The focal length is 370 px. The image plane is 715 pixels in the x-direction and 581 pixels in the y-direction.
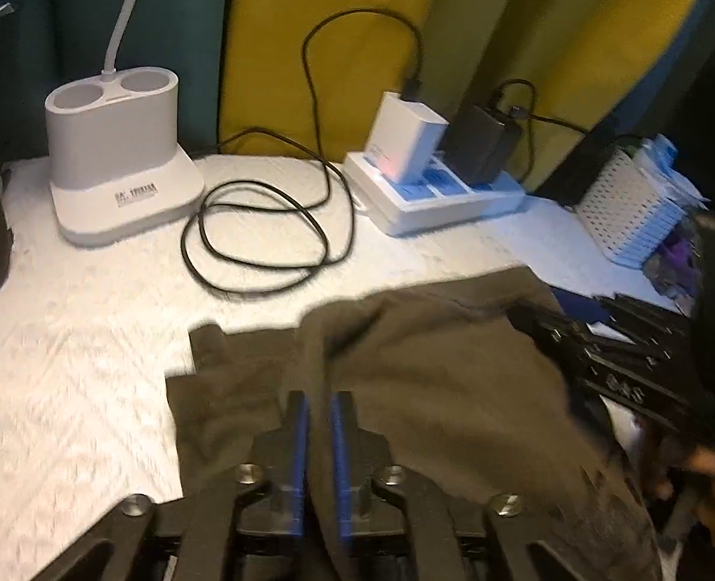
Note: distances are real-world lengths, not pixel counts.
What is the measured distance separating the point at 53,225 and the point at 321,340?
0.620ft

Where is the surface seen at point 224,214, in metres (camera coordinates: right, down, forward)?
(-0.086, -0.051, 0.225)

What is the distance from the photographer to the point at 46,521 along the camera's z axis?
0.085 meters

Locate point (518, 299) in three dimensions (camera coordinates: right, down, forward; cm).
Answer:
(10.7, 0.5, 22.7)

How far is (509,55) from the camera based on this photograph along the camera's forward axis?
0.264 meters

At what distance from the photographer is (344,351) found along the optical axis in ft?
0.553

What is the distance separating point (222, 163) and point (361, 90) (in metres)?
0.120

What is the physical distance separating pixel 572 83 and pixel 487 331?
10.45 inches

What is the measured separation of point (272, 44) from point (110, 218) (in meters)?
0.156

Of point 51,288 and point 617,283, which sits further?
point 617,283

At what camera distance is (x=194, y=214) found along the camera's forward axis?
0.212 m

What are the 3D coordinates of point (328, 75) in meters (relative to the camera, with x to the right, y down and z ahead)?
(-0.017, -0.154, 0.230)

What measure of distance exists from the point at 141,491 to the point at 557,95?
430 mm

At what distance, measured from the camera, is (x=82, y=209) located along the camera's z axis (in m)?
0.175

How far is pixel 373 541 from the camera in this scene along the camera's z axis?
0.062 m

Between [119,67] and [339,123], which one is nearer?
[119,67]

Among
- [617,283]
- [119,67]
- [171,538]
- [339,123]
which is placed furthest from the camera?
[617,283]

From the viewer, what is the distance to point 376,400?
15.6 cm

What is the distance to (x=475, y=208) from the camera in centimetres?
30.5

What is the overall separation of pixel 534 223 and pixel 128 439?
401mm

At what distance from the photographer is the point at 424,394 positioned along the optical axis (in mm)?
164

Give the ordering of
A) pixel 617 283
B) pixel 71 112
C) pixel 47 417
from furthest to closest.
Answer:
pixel 617 283 > pixel 71 112 > pixel 47 417

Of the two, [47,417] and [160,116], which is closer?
[47,417]
